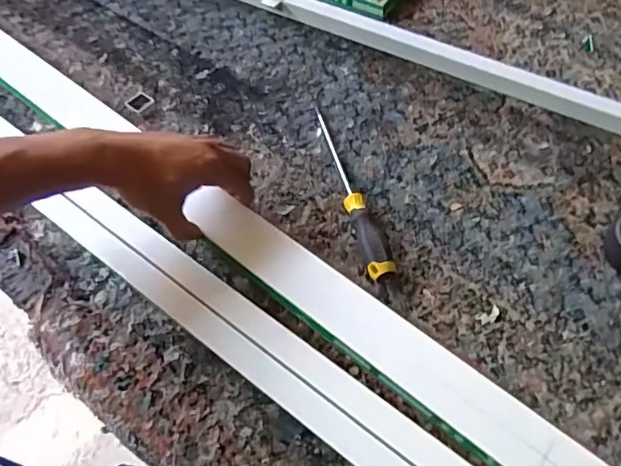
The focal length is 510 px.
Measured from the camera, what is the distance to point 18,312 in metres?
1.599

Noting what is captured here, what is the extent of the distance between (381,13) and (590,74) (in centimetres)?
29.9

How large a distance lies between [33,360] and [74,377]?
118.4 centimetres

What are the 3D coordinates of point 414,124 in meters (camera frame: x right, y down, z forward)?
(0.128, -0.134, 0.612)

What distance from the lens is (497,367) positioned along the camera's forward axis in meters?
0.451

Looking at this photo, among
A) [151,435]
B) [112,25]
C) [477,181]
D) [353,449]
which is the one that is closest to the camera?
[353,449]

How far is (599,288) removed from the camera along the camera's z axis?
48.4 cm

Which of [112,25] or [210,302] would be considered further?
[112,25]

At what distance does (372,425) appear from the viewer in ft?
1.345

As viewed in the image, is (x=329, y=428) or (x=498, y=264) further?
(x=498, y=264)

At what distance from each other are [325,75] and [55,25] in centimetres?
40.1

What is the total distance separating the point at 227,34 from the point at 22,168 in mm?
390

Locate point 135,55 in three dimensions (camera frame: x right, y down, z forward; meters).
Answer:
(-0.236, -0.242, 0.701)

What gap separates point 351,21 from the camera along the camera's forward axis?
0.695 m

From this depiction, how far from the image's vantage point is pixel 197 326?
464 millimetres

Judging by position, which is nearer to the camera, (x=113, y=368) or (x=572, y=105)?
(x=113, y=368)

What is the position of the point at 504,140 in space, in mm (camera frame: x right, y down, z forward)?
(234, -112, 592)

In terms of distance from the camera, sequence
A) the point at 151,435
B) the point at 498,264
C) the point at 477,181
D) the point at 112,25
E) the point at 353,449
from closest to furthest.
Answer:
1. the point at 353,449
2. the point at 151,435
3. the point at 498,264
4. the point at 477,181
5. the point at 112,25

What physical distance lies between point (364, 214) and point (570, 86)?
330mm

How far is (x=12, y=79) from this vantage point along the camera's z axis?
646mm

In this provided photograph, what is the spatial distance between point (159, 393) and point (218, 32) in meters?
0.493

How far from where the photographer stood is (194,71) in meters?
0.681

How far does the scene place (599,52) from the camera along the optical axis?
66.3 cm
